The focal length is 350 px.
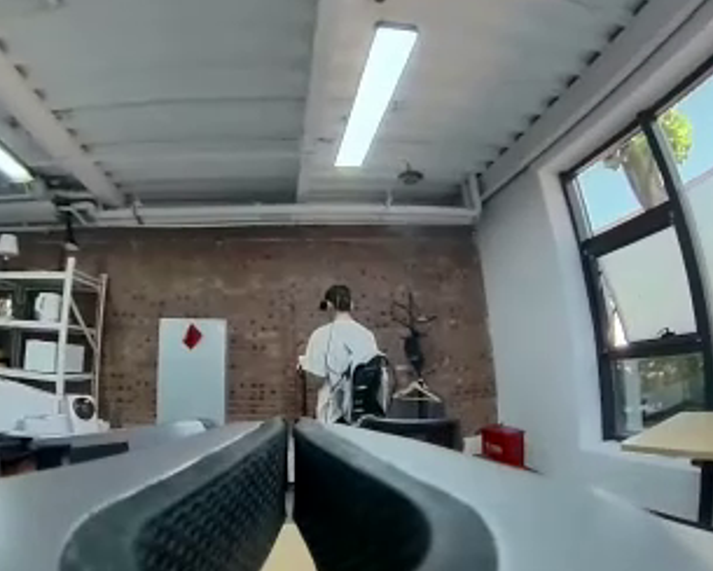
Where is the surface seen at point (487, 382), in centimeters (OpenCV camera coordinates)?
(135.8, 100.5, 362.0)

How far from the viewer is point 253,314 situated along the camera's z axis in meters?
3.27

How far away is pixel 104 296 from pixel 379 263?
276.0 centimetres

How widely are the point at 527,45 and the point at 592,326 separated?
6.969 ft

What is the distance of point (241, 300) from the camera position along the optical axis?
326.4 cm

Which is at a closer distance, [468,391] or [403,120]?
[403,120]

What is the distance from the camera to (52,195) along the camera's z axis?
8.122ft

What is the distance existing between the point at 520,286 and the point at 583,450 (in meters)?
1.47

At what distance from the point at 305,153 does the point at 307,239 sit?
1147mm

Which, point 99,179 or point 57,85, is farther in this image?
point 99,179

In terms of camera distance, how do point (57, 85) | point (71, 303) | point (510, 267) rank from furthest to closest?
point (510, 267)
point (71, 303)
point (57, 85)

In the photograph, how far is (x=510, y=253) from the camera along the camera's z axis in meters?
3.31

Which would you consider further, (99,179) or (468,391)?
(468,391)

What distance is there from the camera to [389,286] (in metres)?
3.60

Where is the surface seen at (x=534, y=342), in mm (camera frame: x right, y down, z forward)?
(1573, 519, 3059)

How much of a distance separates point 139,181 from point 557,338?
404.3 cm

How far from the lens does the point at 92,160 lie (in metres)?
2.28

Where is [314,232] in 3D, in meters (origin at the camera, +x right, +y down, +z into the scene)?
(-0.423, -0.535, 3.553)

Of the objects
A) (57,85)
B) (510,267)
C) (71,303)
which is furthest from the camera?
(510,267)

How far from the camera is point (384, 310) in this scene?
11.641 ft

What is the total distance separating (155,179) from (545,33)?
11.059 ft

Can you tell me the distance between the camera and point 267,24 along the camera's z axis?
153.4 centimetres

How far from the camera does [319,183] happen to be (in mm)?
3338
